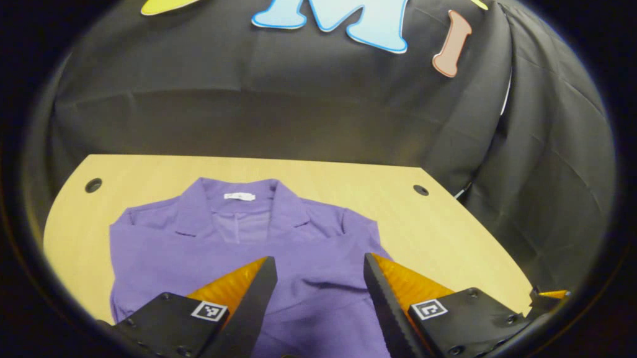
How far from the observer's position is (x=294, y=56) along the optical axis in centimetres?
34.2

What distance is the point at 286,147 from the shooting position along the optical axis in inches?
19.47

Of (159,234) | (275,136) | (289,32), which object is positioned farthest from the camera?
(275,136)

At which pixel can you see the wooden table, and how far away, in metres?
[451,226], 0.394 metres

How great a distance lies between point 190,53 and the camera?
0.276m

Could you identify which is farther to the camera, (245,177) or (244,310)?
(245,177)

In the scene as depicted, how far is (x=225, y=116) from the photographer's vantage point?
1.302 ft

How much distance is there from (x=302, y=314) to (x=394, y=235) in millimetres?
243

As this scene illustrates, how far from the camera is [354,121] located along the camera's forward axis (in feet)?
1.620

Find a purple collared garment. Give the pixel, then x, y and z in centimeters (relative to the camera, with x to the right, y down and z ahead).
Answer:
[296, 246], at (-3.2, 10.9, 26.8)

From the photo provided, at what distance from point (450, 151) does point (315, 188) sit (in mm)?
576

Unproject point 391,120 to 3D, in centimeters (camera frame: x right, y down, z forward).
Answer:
(20.7, -18.8, 51.7)

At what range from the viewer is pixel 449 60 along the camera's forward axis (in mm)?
400

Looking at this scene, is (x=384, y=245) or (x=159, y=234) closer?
(x=159, y=234)

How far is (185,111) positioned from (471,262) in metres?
0.731

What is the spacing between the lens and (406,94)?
1.535 ft

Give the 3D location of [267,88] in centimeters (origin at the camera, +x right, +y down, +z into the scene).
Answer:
(-11.2, -22.4, 38.1)

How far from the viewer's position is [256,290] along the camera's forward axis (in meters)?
0.094

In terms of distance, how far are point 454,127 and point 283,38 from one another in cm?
63.4
